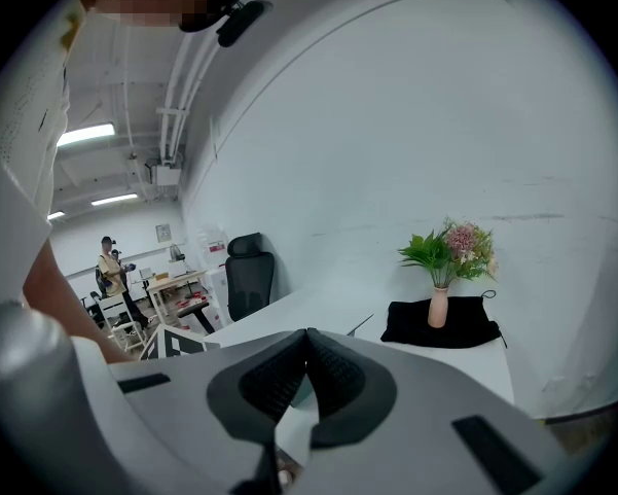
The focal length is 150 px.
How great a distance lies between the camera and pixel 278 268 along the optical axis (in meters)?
1.040

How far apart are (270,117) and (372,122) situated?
26.97 inches

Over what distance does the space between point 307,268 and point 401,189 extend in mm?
585

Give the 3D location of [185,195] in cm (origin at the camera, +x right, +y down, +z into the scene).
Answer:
(-299.4, -130.0, 310.8)

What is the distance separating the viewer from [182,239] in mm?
3922

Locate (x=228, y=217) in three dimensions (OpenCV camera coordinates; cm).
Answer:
(-81.1, -30.6, 146.3)

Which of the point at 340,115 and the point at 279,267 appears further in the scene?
the point at 279,267

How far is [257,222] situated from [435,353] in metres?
1.174

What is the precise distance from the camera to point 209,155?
1.595 m

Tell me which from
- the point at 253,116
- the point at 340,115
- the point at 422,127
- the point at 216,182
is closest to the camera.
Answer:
the point at 422,127

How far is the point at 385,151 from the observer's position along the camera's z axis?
0.479m

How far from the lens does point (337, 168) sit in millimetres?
619

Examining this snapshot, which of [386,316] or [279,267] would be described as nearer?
[386,316]

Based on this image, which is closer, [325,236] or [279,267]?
[325,236]

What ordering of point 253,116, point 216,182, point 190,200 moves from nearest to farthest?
point 253,116 → point 216,182 → point 190,200

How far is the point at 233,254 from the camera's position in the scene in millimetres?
1152

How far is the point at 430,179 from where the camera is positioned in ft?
1.330

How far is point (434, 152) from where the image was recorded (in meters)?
0.374

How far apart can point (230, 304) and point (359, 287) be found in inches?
39.62

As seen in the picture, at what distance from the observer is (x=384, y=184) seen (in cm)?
51.2

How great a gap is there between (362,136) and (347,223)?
1.179 ft

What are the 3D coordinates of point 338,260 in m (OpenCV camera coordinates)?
(0.137, 0.061, 0.706)

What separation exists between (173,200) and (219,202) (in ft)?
12.600
